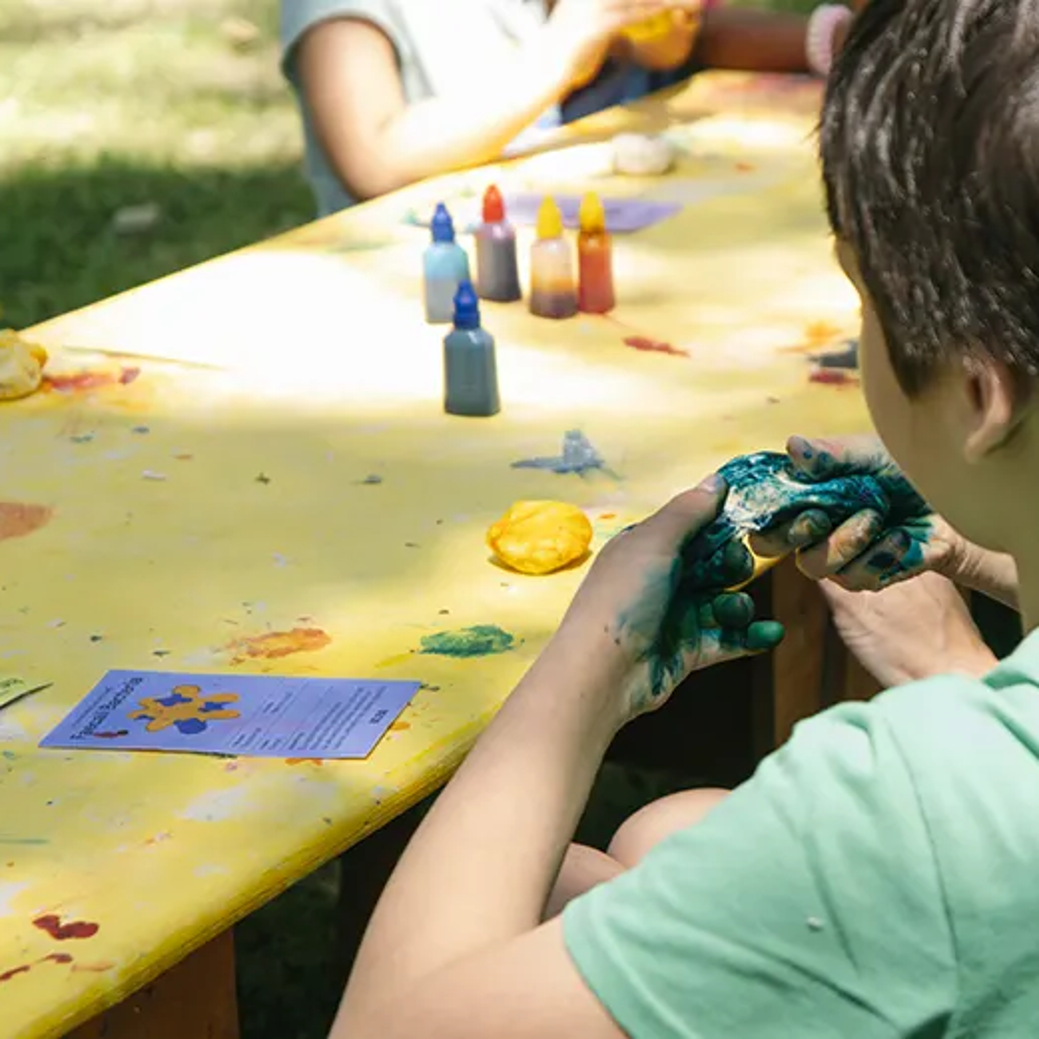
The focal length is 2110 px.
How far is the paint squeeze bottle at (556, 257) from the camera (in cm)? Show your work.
Opposite edges: (552, 196), (552, 319)
True size ≈ 15.1 cm
Size in the image = 319 - 196 = 123 px
Distance = focal length × true size / size in the image = 2110 × 15.1 / 123 = 259.0 cm
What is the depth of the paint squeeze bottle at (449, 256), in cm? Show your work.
Opposite edges: (441, 202), (444, 323)
True size ≈ 14.5 cm
Size in the image = √((444 - 441)² + (323 - 202)²) = 121 px
Distance = focal length × true size / size in the image = 2110 × 14.5 / 121 = 252.9 cm
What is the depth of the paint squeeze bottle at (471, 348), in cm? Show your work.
Opposite edges: (470, 281), (470, 416)
True size ≈ 14.4 cm
Size in the image = 416 - 281 = 135 px
Distance = focal length × true size / size in the image = 2110 × 14.4 / 135 = 225.1 cm
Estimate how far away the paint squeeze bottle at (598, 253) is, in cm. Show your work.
Opposite edges: (593, 192), (597, 314)
True size ≈ 15.2 cm
Size in the image = √((597 - 593)² + (314 - 192)²) = 122 px
Distance = focal length × true size / size in the image = 2110 × 15.2 / 122 = 262.9 cm
